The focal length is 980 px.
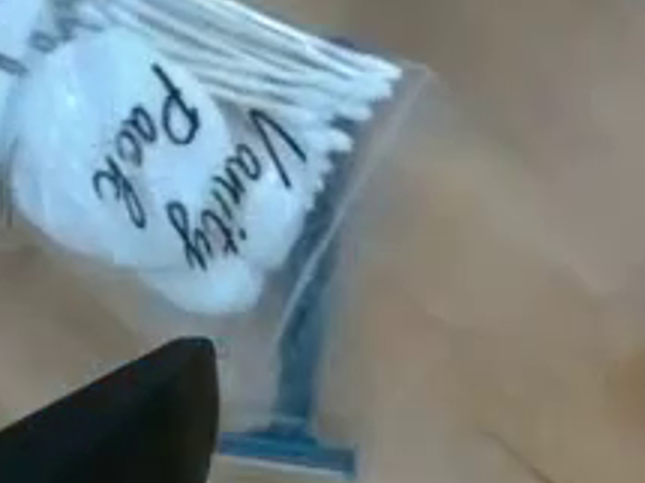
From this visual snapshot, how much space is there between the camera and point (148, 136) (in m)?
0.247

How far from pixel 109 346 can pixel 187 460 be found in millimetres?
194

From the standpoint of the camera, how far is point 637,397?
23.7 cm

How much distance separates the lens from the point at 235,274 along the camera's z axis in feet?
0.824

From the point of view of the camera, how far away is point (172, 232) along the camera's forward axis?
24.9cm

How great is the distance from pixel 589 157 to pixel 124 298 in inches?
5.35

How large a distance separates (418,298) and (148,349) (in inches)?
3.14

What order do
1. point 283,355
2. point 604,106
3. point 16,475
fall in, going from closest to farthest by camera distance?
point 16,475 < point 604,106 < point 283,355

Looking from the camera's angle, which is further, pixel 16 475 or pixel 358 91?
pixel 358 91

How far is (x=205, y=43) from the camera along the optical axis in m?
0.247

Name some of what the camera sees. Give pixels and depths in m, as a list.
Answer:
- blue razor [298, 373]: 0.269 m

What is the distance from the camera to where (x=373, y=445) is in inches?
10.30

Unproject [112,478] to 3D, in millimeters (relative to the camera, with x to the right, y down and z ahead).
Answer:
(-17, 20, 85)

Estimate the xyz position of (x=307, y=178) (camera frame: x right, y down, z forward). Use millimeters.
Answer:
(-3, -16, 245)

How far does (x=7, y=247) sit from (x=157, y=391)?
22.0cm

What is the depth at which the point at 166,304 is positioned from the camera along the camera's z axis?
11.15 inches

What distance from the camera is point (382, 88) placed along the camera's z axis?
243 millimetres

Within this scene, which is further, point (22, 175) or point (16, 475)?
point (22, 175)
